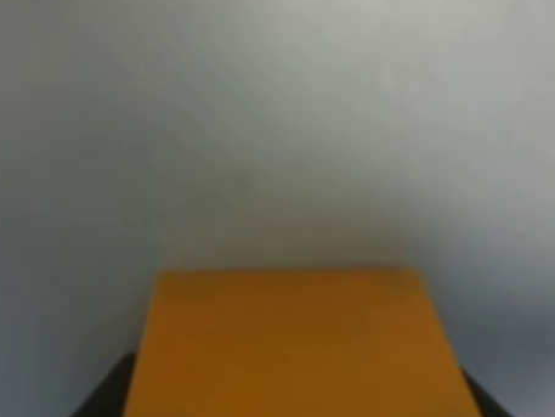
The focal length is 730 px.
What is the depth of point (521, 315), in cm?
12.4
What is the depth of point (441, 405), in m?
0.089
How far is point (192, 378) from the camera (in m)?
0.092
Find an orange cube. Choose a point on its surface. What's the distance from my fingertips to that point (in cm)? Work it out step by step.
Where the fingertips would meet: pixel (290, 382), depth ≈ 12.4 cm
Orange cube: pixel (281, 379), depth ≈ 9.2 cm
Ahead = object depth - fingertip depth = 9.2 - 12.4 = -3.2 cm
Right of the fingertips ≈ -0.2 cm
Down from the fingertips ≈ -0.8 cm
Distance = sqrt(ahead^2 + right^2 + down^2) = sqrt((-3.2)^2 + (-0.2)^2 + (-0.8)^2) = 3.3 cm
